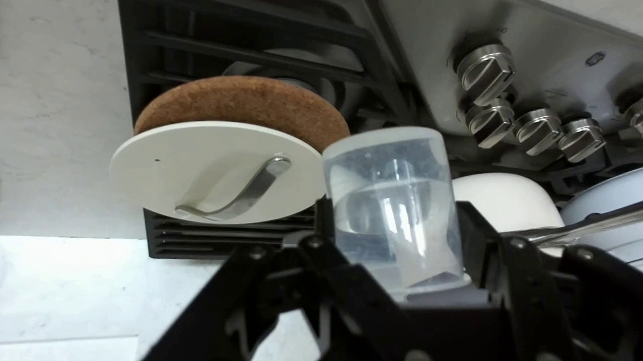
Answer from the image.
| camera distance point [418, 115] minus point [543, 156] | -7.1 centimeters |
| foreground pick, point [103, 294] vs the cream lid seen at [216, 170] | the cream lid seen at [216, 170] |
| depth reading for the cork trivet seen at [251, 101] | 26.4 centimeters |
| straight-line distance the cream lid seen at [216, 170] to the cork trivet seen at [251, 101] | 9.2 centimeters |
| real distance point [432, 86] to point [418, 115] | 4.1 centimeters |
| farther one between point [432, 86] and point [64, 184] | point [64, 184] |
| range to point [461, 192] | 40.5 centimeters |
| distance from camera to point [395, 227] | 14.6 centimeters |
